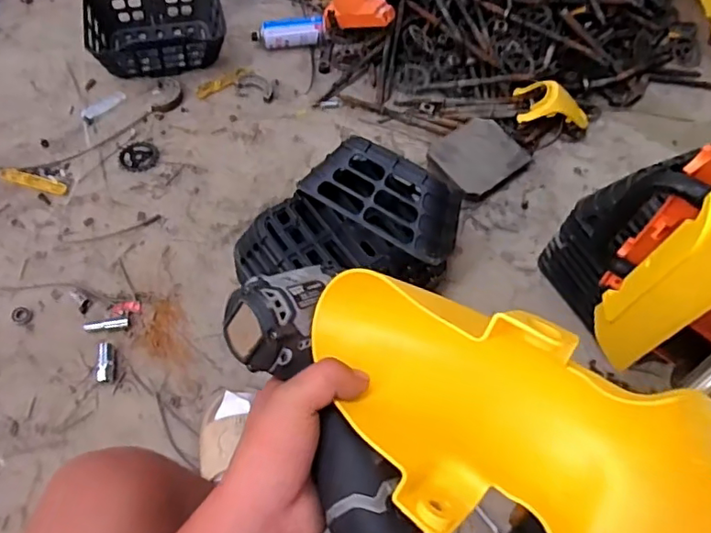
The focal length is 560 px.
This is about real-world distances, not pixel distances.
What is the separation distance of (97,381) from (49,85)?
2.571 ft

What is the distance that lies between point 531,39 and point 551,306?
2.381 feet

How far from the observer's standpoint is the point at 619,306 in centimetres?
51.1

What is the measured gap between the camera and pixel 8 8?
54.95 inches

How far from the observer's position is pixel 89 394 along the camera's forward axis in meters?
0.939

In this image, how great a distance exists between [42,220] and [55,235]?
48mm

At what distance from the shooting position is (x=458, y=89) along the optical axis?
1417mm

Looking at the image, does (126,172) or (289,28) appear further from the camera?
(289,28)

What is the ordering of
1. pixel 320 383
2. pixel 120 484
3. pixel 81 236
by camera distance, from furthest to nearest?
pixel 81 236, pixel 120 484, pixel 320 383

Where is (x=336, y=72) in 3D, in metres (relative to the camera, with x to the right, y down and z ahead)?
(-0.055, -0.494, 1.411)

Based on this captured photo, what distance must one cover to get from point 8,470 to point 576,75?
59.37 inches

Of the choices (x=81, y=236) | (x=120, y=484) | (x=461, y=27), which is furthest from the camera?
(x=461, y=27)

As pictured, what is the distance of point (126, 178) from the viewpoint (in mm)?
1172

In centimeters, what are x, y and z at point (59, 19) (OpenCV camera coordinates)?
(-78.1, -65.0, 138.5)

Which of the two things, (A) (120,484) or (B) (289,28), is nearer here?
(A) (120,484)

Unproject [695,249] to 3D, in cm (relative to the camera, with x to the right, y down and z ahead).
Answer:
(23.1, -1.3, 41.0)

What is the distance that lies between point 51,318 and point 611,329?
915 mm

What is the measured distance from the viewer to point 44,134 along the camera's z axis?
47.91 inches

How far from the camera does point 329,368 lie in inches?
13.53

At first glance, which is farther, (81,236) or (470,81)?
(470,81)

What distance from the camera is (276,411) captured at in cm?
33.0

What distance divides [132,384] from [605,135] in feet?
4.042

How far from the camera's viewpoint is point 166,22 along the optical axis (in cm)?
144.5
